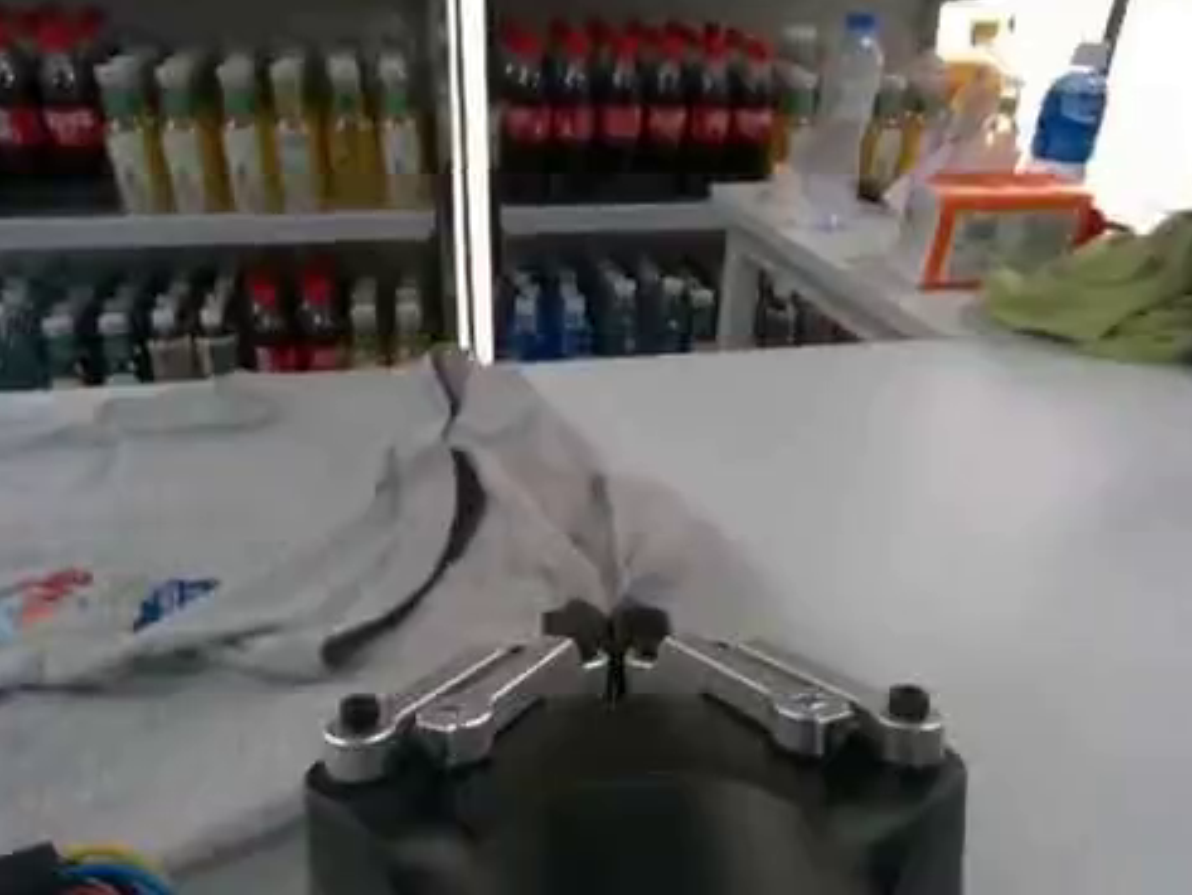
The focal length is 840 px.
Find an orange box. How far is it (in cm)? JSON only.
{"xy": [989, 220], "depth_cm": 73.7}
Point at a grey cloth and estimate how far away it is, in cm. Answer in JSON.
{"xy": [137, 739], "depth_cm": 27.6}
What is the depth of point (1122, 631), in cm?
35.0
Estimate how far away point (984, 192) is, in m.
0.728
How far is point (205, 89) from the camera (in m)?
1.146
